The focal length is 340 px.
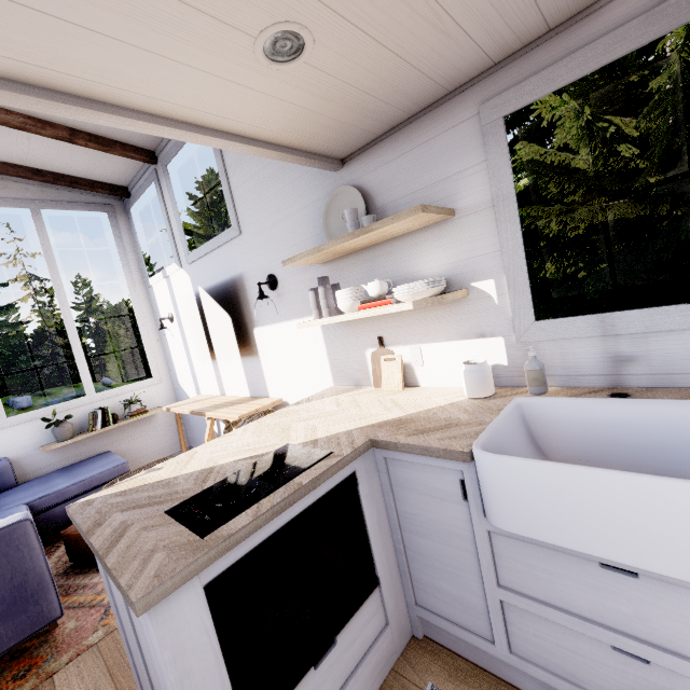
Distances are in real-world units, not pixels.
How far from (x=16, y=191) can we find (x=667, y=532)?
6026mm

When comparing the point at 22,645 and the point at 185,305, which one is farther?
the point at 185,305

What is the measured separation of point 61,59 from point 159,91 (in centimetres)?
29

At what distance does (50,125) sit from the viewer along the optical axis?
320cm

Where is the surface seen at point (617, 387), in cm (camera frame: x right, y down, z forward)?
(122, 19, 154)

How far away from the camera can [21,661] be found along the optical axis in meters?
2.06

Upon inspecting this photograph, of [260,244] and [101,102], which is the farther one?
[260,244]

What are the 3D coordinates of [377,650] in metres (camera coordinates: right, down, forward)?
(0.15, 1.35, 1.53)

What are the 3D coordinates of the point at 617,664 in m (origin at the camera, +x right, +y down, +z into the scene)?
(0.88, 1.03, 1.11)

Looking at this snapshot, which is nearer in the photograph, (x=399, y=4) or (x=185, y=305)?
(x=399, y=4)

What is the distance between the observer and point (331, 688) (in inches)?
52.9

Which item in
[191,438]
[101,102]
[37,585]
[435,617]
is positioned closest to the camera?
[101,102]

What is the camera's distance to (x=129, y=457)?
15.1 ft

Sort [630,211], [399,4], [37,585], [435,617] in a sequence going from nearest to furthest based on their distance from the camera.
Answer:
1. [399,4]
2. [435,617]
3. [37,585]
4. [630,211]

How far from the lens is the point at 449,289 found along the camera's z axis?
6.45ft

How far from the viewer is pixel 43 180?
396 cm

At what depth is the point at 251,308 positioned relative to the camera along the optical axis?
3.31 meters

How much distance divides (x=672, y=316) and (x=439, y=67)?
142 centimetres

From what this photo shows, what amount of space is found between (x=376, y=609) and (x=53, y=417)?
4.19 m

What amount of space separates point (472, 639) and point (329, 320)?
1689 millimetres

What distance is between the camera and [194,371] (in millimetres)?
4496

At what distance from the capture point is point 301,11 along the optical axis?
1.08 m

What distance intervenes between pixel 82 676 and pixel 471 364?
8.84ft
